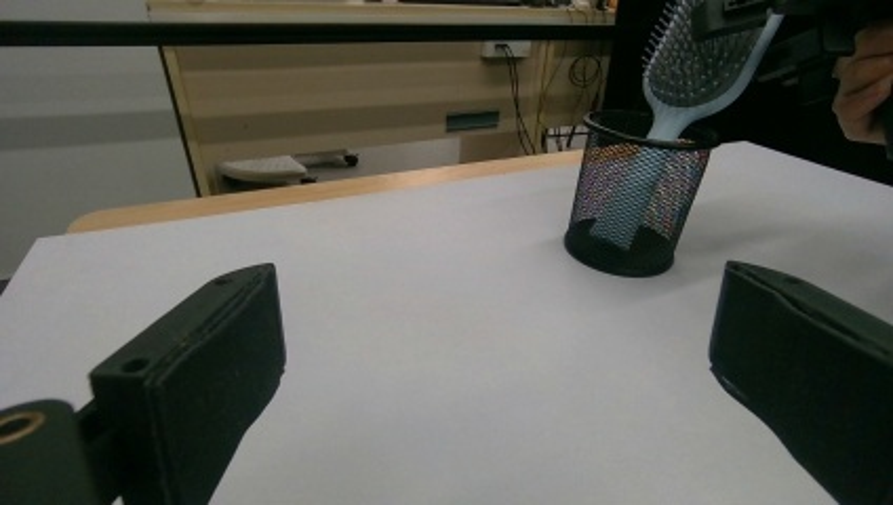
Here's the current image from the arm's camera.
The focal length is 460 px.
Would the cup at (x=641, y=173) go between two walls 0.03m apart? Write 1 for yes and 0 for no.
0
